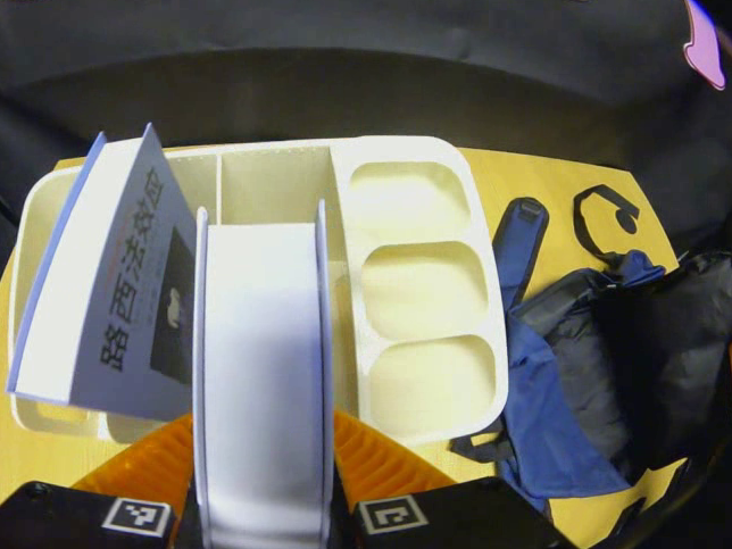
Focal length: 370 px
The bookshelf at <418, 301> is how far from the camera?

227 mm

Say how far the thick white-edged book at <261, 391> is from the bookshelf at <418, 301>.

142 mm

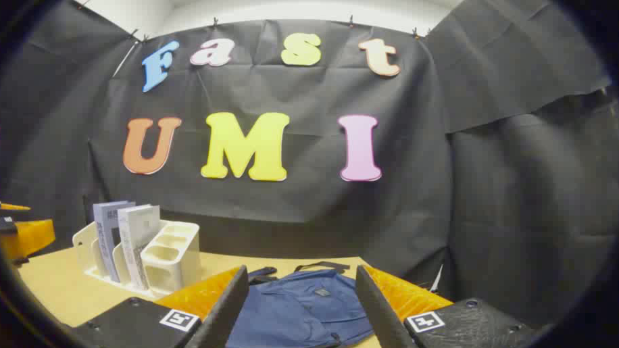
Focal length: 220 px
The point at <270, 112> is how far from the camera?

880 mm

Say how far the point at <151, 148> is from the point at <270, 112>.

577 mm

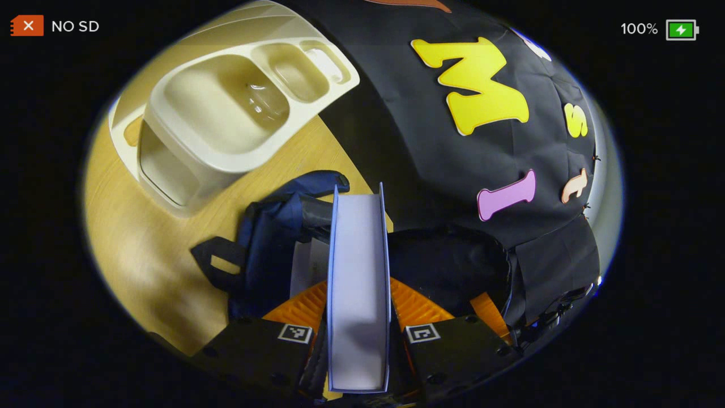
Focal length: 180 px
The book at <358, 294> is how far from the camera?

103 mm

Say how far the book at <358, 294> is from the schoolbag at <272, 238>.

142 mm

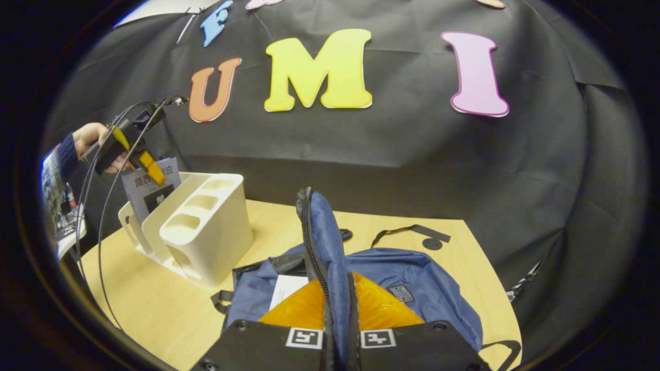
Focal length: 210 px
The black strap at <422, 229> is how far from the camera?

532 mm

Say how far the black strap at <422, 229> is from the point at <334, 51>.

636 mm

